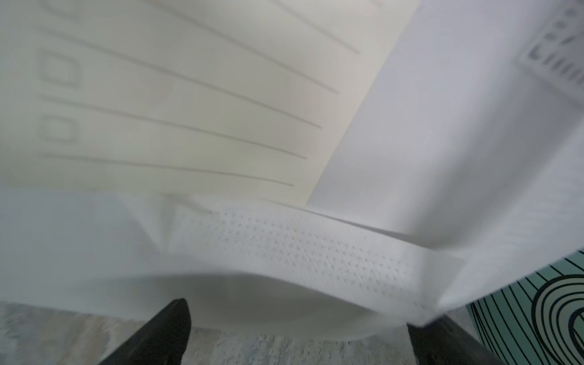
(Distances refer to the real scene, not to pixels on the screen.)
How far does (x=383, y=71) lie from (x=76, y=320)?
0.202 metres

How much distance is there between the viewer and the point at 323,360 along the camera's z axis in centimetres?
18.4

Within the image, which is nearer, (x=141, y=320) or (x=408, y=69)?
(x=408, y=69)

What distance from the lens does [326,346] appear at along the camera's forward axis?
0.189 meters

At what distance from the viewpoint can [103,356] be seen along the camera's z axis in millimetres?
135

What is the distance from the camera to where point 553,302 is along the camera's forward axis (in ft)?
0.845

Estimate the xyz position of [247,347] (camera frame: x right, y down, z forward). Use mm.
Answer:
(-32, 112, 165)

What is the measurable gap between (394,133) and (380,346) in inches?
8.43

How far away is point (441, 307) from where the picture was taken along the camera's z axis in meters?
0.085

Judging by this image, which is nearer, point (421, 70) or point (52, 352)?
point (421, 70)

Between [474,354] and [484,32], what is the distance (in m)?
0.085

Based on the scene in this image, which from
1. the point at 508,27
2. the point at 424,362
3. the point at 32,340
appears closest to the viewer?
the point at 508,27

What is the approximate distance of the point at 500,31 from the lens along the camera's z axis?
59 mm

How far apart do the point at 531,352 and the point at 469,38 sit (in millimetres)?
391

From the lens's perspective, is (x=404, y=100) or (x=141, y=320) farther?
(x=141, y=320)

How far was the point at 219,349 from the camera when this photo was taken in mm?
159

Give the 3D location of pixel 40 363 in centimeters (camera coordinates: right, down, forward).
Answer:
(-13.6, 9.1, 12.4)

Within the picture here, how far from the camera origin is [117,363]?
0.214 feet

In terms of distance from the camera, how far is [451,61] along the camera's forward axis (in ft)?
0.214

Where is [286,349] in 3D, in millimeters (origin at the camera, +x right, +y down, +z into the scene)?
(-4, 121, 176)

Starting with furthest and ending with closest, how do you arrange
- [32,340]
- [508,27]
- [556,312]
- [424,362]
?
1. [556,312]
2. [32,340]
3. [424,362]
4. [508,27]

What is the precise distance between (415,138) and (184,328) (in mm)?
115

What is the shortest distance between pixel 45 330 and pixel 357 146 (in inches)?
7.58
